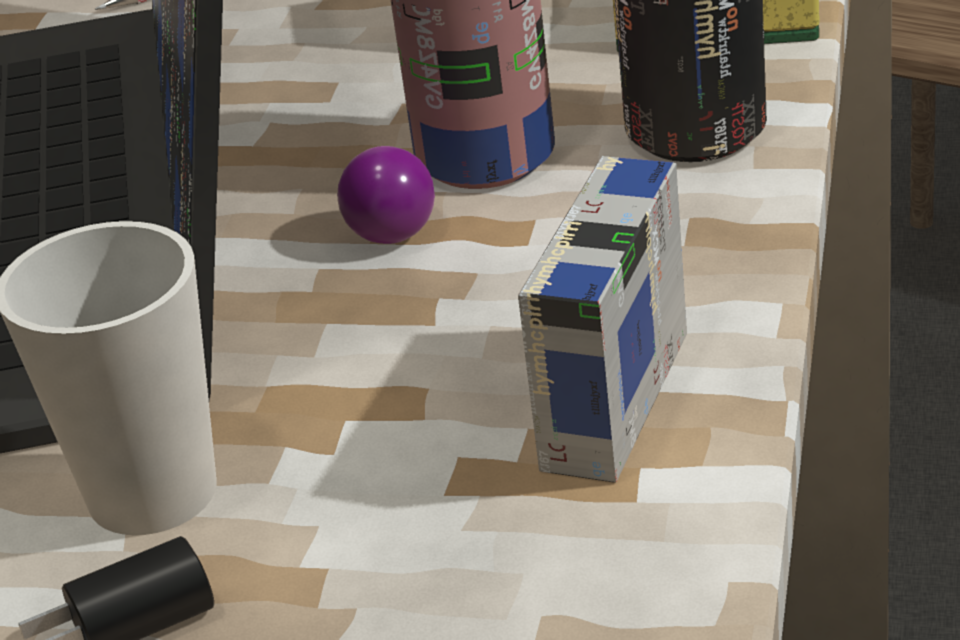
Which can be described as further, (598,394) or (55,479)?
(55,479)

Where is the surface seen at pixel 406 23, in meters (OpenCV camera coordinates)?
(-0.030, -0.120, 0.817)

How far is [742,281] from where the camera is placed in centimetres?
77.7

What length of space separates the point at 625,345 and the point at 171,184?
24.5cm

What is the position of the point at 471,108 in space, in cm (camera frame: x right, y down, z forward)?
(-0.3, -8.7, 82.7)

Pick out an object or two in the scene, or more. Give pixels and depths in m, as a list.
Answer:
- box [604,317]: 0.650 m
- ball [386,195]: 0.801 m

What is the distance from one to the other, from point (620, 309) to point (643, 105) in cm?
19.8

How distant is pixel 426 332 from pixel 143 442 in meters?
0.145

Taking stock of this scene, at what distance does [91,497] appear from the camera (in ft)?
2.253

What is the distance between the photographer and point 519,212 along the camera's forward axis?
2.744 feet

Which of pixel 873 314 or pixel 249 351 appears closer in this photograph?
pixel 249 351

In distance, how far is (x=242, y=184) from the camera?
0.881m

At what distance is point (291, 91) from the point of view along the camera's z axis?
94.8 cm

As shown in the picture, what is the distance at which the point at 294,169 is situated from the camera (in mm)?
887

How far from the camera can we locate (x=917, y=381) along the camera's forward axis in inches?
88.02

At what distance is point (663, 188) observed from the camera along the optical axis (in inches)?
27.47

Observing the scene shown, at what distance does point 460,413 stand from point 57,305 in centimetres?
14.8
